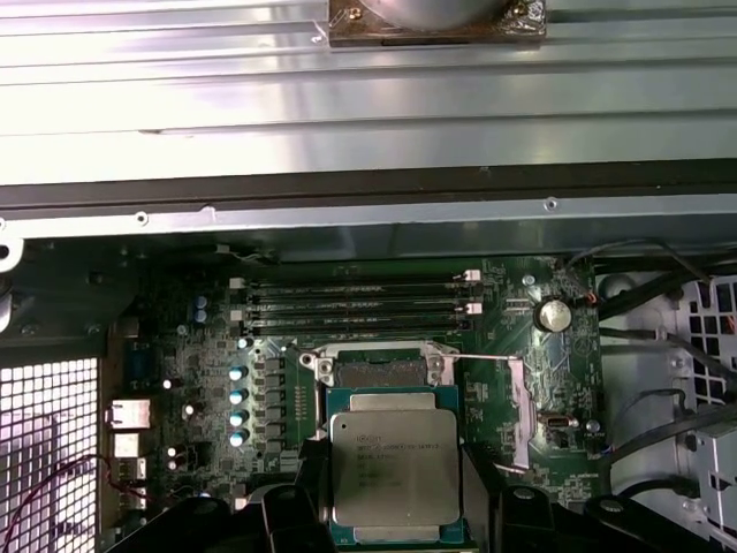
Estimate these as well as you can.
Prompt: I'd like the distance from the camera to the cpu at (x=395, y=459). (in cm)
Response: 15 cm

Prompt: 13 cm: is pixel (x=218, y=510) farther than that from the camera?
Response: no

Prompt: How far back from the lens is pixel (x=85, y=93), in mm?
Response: 341 mm

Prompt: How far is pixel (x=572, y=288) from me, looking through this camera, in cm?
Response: 30 cm

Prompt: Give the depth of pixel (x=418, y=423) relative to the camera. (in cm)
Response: 15 cm

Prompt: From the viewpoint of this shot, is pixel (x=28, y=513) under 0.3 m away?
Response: yes

